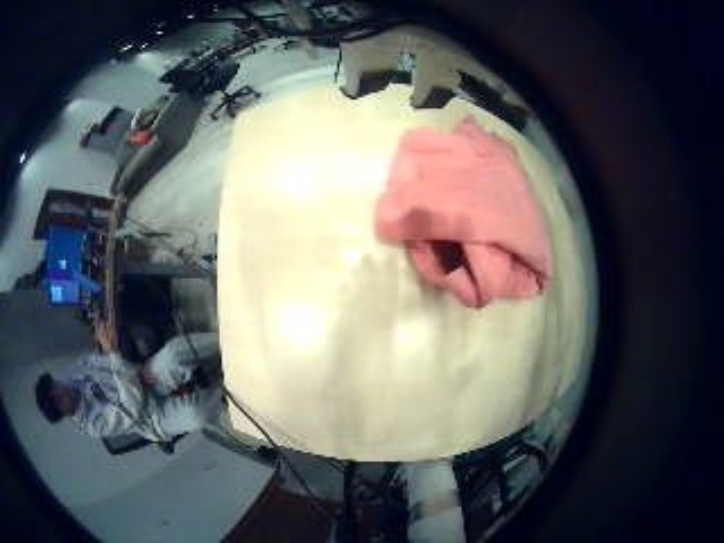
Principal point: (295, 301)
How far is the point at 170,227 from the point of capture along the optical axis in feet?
5.126

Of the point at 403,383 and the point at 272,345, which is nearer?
the point at 403,383

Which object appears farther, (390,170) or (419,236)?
(390,170)

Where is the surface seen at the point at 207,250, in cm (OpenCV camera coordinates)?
(-77.6, -44.8, 134.1)

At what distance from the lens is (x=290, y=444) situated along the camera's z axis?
0.259 metres

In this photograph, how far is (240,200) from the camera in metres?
0.270

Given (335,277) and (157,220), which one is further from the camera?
(157,220)

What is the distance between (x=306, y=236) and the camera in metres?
0.231

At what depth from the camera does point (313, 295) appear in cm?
23.2

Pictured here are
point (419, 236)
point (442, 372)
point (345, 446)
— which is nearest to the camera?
point (419, 236)

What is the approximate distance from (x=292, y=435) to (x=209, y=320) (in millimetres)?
1257

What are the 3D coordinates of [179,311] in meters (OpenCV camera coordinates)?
(-1.122, 0.097, 1.438)

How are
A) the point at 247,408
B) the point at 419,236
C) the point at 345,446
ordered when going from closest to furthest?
1. the point at 419,236
2. the point at 345,446
3. the point at 247,408

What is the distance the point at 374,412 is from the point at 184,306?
1.679 meters

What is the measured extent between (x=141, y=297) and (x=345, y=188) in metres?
1.698

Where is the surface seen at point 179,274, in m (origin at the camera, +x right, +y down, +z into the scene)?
(-0.719, -0.163, 0.917)

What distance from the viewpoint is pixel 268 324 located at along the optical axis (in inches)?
10.24

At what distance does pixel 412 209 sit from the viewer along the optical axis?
138 mm

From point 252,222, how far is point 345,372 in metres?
0.274

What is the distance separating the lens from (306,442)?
0.811 feet

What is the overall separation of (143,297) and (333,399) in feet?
5.537

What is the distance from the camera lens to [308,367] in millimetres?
239

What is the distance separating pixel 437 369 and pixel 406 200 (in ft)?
0.711
